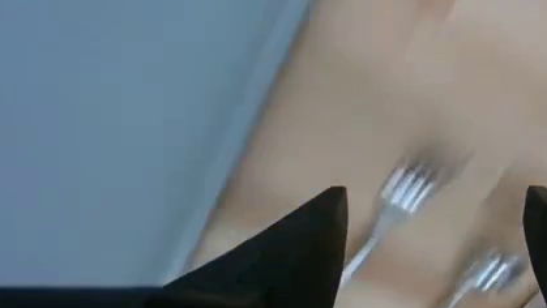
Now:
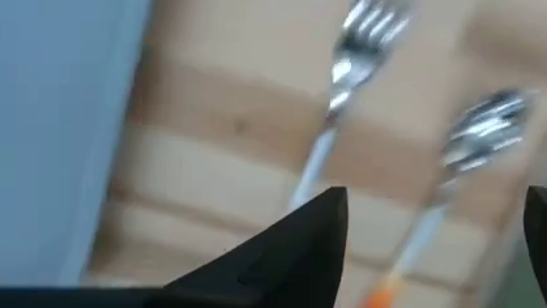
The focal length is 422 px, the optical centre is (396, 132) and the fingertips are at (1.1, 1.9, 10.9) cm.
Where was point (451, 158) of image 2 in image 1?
[460, 284]
